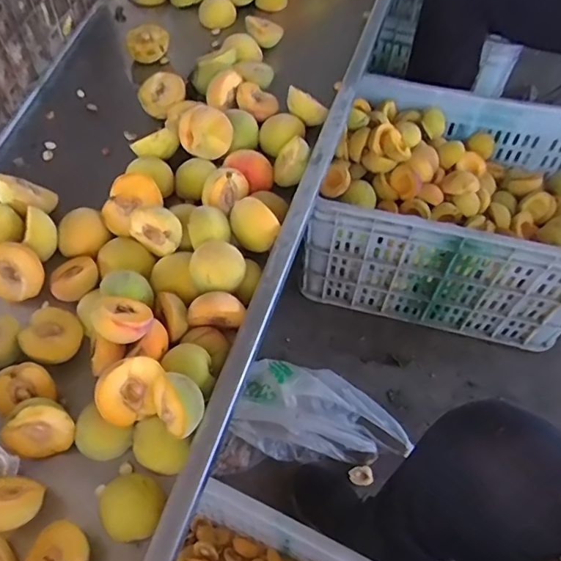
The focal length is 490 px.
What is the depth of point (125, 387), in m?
0.42
